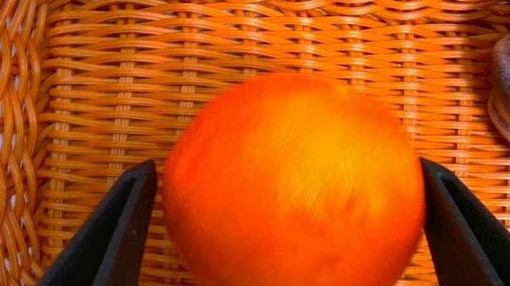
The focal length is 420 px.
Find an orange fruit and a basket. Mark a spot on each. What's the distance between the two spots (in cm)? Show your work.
Orange fruit: pixel (295, 185), depth ≈ 9.3 cm
Basket: pixel (30, 70), depth ≈ 15.7 cm
Gap in the image plane ≈ 10.3 cm
Depth gap = 15.7 − 9.3 = 6.4 cm
Distance = √(gap in the image plane² + depth gap²) = √(10.3² + 6.4²) = 12.1 cm
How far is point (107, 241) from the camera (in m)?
0.097
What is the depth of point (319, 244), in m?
0.095
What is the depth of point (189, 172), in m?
0.102
